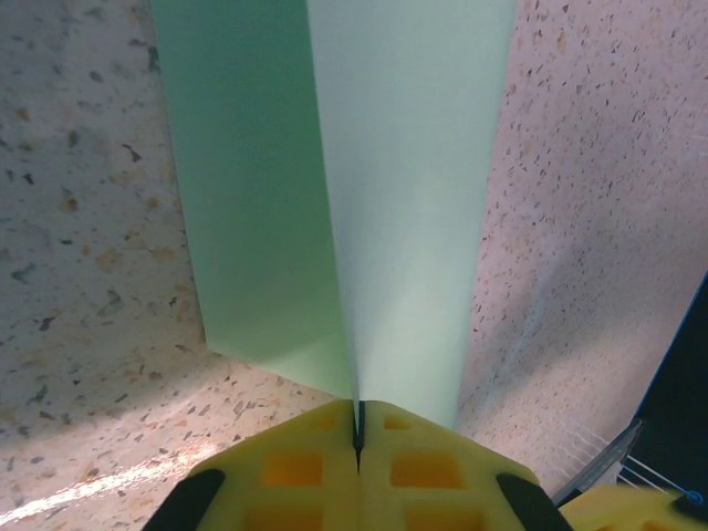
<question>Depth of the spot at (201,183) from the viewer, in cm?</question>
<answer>About 7.6 centimetres.</answer>
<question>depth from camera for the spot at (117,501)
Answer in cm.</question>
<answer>About 9.5 centimetres.</answer>
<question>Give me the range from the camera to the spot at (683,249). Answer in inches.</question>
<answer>About 14.3 inches.</answer>
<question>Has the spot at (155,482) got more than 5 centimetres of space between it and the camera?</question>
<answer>Yes.</answer>
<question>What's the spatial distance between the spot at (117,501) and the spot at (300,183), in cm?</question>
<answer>About 8.2 centimetres.</answer>
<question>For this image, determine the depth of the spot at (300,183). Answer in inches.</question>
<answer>About 3.4 inches.</answer>
